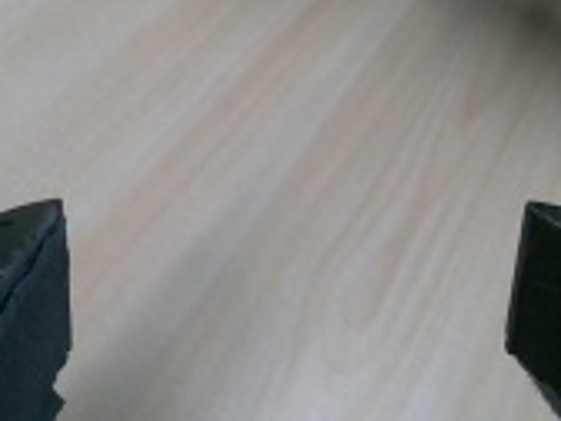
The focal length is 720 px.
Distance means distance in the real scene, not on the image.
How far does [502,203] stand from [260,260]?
0.317ft

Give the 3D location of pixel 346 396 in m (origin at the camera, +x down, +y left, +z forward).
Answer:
(0.044, -0.015, 0.173)

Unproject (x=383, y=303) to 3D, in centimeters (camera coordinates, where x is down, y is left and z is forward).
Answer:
(2.4, -2.7, 19.3)

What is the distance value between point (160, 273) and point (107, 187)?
25mm

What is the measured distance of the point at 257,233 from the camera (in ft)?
0.606

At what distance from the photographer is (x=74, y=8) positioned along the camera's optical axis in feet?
0.636

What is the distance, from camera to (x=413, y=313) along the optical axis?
19.6 cm

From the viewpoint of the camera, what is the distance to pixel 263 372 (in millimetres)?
165

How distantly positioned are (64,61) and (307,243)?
0.079 m

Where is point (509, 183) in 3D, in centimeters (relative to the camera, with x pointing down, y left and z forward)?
(-0.9, -7.6, 24.5)

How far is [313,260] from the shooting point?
18.9cm

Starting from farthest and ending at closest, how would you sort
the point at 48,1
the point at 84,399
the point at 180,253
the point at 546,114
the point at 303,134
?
the point at 546,114, the point at 303,134, the point at 48,1, the point at 180,253, the point at 84,399

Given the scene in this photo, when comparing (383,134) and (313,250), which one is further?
(383,134)

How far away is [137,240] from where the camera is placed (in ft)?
0.547

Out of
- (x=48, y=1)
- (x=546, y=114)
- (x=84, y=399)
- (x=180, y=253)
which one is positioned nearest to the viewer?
(x=84, y=399)

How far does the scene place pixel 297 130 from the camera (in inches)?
8.28

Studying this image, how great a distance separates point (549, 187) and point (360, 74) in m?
0.078

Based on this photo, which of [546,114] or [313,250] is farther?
[546,114]

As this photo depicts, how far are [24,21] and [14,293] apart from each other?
0.434 feet

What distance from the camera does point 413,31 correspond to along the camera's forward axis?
0.265 metres

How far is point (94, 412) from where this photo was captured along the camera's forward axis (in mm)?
142

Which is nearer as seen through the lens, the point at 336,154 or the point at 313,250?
the point at 313,250

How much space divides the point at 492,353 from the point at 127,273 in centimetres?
10.4
